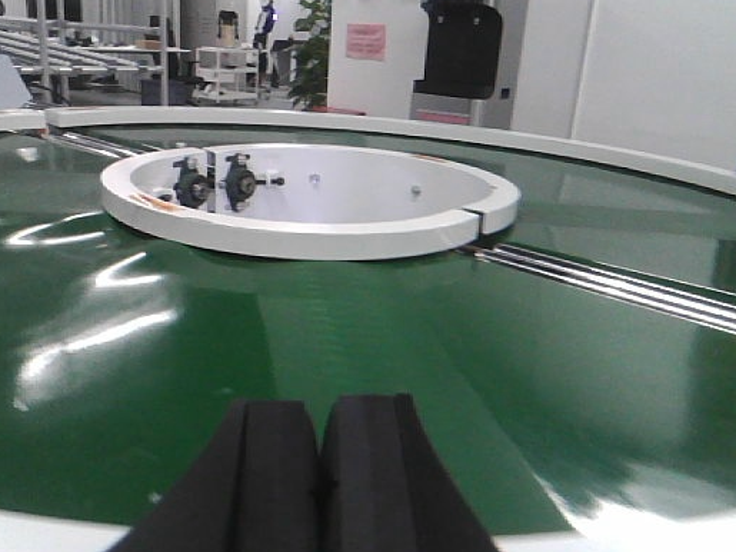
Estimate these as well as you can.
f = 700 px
1. Camera-to-spot at pixel (x=666, y=208) range? In inches, please. Digits only.
46.5
2. How far does the spot at pixel (x=576, y=163) lie from the point of view of this shot? In inches, please. Digits only.
60.4
3. What's the camera depth reading for the spot at pixel (x=22, y=315)? In inches, please. Digits only.
22.5
4. How far back from the lens is the spot at pixel (x=522, y=531)? In inches, please. Digits only.
14.9
5. Looking at this photo, what's the depth of the spot at pixel (x=503, y=525)? In inches, please. Digits only.
15.0
6. Is it the spot at pixel (x=336, y=242) or the spot at pixel (x=163, y=363) that's farther from the camera?
spot at pixel (x=336, y=242)
7. How long would a straight line from the spot at pixel (x=576, y=163) to the spot at pixel (x=22, y=315) be? In inches, please. Digits only.
48.7
